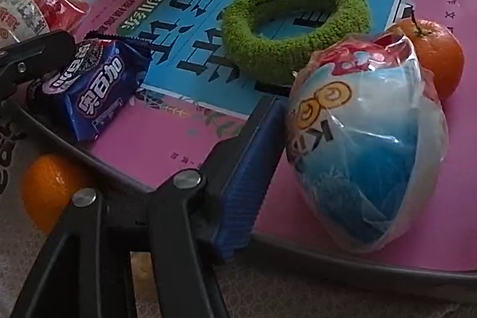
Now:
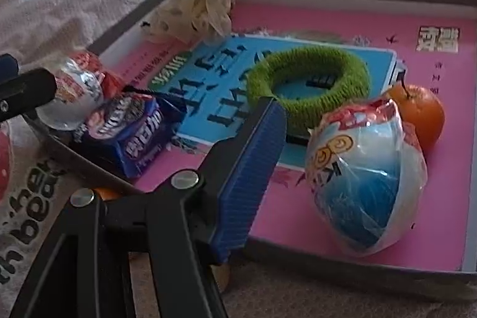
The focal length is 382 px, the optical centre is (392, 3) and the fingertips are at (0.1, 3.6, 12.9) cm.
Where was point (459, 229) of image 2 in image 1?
out of view
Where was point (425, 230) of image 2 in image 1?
[442, 215]
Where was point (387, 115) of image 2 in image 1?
[400, 56]
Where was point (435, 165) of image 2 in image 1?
[455, 122]
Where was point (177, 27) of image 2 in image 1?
out of view
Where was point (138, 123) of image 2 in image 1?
[93, 73]
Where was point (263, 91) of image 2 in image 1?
[241, 29]
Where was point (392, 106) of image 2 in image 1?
[407, 45]
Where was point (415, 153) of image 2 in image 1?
[434, 109]
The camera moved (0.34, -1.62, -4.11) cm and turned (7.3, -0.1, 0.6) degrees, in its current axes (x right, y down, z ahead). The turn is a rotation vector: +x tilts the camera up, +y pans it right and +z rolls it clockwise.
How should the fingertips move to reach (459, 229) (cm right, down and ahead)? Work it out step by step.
In image 1: out of view, so can't triangulate
Depth by eye ≈ 14.9 cm
Right of the camera ≈ 3.0 cm
Down from the camera ≈ 10.2 cm
Offset = (right, down, depth) - fingertips = (3.0, 10.2, 14.9) - (0.1, 3.6, 12.9) = (2.9, 6.6, 2.0) cm
Between the fingers? no
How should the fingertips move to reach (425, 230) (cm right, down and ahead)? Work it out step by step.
In image 1: (442, 215)
Lens distortion: too large to triangulate
Depth by eye ≈ 15.0 cm
Right of the camera ≈ 1.5 cm
Down from the camera ≈ 10.3 cm
Offset = (right, down, depth) - fingertips = (1.5, 10.3, 15.0) - (0.1, 3.6, 12.9) = (1.4, 6.7, 2.1) cm
Between the fingers? no
